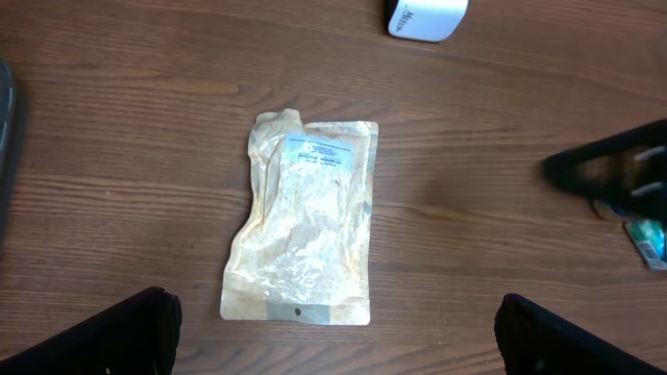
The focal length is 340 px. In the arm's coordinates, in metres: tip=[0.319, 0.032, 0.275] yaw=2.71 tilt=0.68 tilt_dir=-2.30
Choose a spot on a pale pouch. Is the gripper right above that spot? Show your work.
Pale pouch: at (295, 279)
Where the gripper would land: (273, 267)
Gap right in the picture ≈ 0.022 m
Gap up in the picture ≈ -0.013 m
Picture right, in the arm's axes = (cos(yaw), sin(yaw)) = (cos(2.71), sin(2.71)) = (-0.908, 0.418)
Picture up, in the arm's axes = (-sin(yaw), cos(yaw)) = (-0.418, -0.908)
Move = gap right * picture right + gap up * picture up = 0.022 * (-0.908, 0.418) + (-0.013) * (-0.418, -0.908) = (-0.015, 0.021) m
Goal = tip + move = (0.319, 0.032) + (-0.015, 0.021) = (0.304, 0.053) m
Length of the move = sqrt((-0.015)^2 + 0.021^2) = 0.026 m
Lined up (within 0.02 m)? 0.026 >= 0.02, so no
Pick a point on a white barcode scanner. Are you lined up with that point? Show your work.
White barcode scanner: at (424, 20)
Where the gripper would land: (273, 267)
Gap right in the picture ≈ 0.169 m
Gap up in the picture ≈ 0.298 m
Picture right, in the arm's axes = (cos(yaw), sin(yaw)) = (cos(2.71), sin(2.71)) = (-0.908, 0.418)
Picture up, in the arm's axes = (-sin(yaw), cos(yaw)) = (-0.418, -0.908)
Move = gap right * picture right + gap up * picture up = 0.169 * (-0.908, 0.418) + 0.298 * (-0.418, -0.908) = (-0.278, -0.200) m
Goal = tip + move = (0.319, 0.032) + (-0.278, -0.200) = (0.041, -0.168) m
Length of the move = sqrt((-0.278)^2 + (-0.200)^2) = 0.342 m
Lined up (within 0.02 m)? 0.342 >= 0.02, so no
